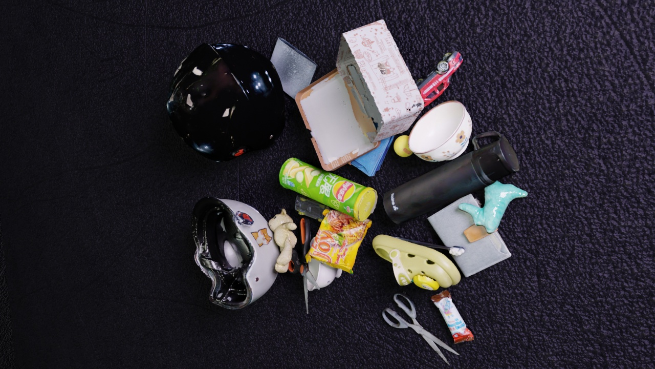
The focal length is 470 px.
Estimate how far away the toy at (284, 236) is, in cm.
107.3
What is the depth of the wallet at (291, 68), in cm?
101.9
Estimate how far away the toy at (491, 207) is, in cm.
79.8
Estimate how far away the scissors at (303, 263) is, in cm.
105.2
